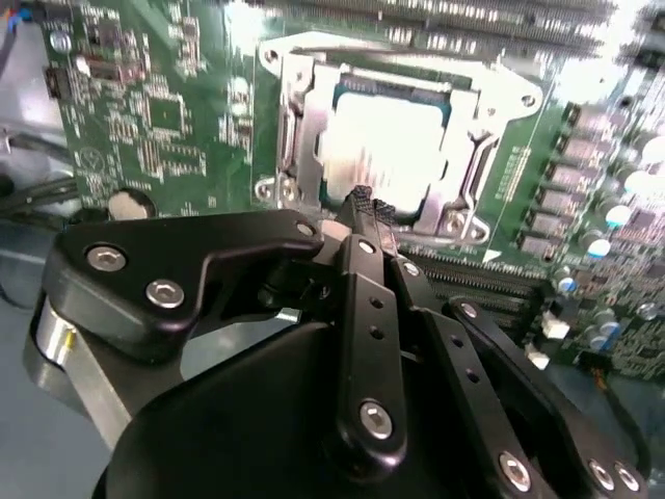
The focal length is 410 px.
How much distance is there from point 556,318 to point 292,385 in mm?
143

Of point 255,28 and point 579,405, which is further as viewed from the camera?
point 579,405

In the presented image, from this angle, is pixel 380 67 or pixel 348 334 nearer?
pixel 348 334

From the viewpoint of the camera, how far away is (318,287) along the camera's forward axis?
0.367ft

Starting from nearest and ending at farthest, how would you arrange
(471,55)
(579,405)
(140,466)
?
1. (140,466)
2. (471,55)
3. (579,405)

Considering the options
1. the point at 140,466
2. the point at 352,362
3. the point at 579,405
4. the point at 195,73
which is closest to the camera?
the point at 140,466

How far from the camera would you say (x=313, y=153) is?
16.3cm

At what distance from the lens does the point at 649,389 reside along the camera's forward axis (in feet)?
0.66

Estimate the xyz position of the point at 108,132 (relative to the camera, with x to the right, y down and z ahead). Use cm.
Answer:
(-9.9, -5.1, 18.2)

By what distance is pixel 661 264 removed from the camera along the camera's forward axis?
0.17m

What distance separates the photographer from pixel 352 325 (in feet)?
0.26

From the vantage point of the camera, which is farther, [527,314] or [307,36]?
[527,314]

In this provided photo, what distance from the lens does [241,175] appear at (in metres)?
0.18

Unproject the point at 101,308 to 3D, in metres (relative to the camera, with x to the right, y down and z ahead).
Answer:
(-0.037, 0.010, 0.067)

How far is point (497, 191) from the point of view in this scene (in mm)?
164

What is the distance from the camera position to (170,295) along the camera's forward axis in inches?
2.82

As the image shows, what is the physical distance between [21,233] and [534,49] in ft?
0.90

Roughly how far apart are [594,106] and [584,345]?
0.379ft

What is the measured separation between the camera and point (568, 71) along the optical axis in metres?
0.14

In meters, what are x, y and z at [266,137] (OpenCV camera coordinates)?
(-0.026, -0.045, 0.170)

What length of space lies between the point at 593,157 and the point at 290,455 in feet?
0.49

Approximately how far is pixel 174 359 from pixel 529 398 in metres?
0.08

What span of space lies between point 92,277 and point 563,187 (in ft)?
0.52
